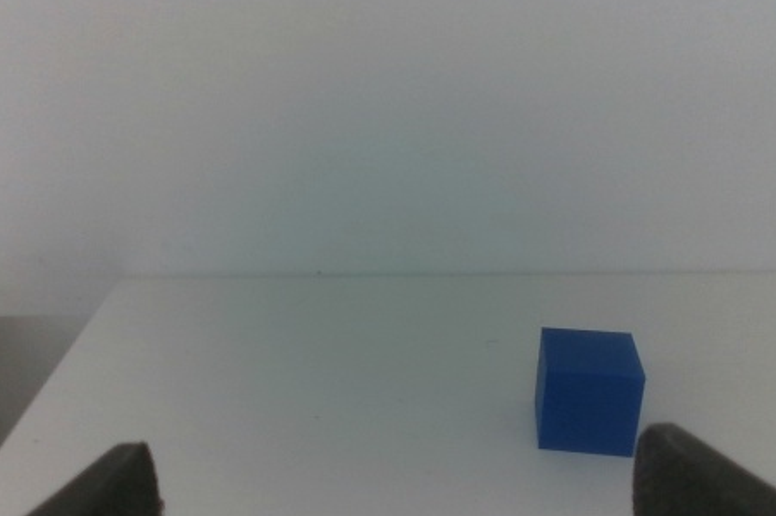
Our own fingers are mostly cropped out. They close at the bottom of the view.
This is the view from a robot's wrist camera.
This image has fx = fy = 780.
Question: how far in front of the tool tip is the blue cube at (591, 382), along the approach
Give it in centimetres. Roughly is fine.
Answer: 26 centimetres

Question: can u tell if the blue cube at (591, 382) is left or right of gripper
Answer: right

